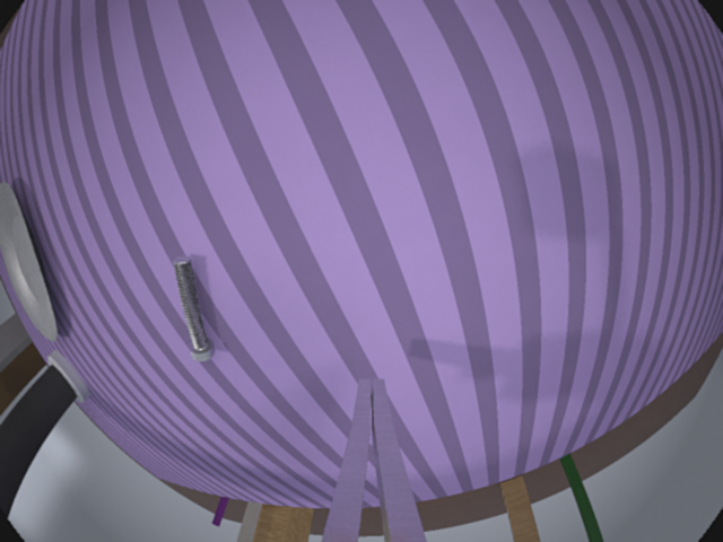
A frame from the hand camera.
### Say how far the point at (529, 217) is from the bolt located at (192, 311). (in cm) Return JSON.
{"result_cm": 17.0}

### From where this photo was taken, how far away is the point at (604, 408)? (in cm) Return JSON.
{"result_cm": 16.7}

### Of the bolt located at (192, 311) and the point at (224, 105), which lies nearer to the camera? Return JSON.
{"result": "point at (224, 105)"}

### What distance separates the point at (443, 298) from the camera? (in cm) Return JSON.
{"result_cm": 12.1}

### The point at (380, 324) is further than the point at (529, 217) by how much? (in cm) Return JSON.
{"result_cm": 2.6}

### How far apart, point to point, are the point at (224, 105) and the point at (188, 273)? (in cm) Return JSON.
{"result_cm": 8.0}

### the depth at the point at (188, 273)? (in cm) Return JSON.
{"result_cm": 11.3}

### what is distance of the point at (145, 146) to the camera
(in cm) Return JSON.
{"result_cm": 9.5}

